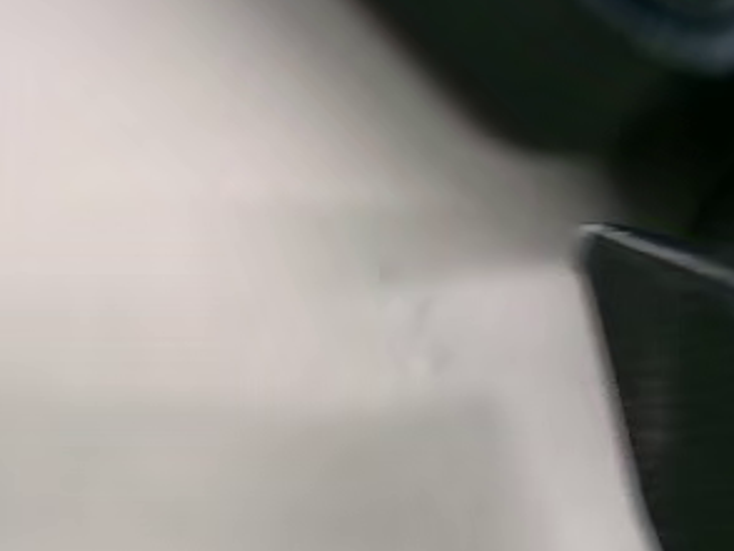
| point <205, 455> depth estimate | 10.1 centimetres |
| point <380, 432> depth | 10.9 centimetres |
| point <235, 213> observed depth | 11.9 centimetres |
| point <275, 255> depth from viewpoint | 11.8 centimetres |
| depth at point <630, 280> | 9.7 centimetres |
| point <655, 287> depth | 9.2 centimetres |
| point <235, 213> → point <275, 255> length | 0.7 centimetres |
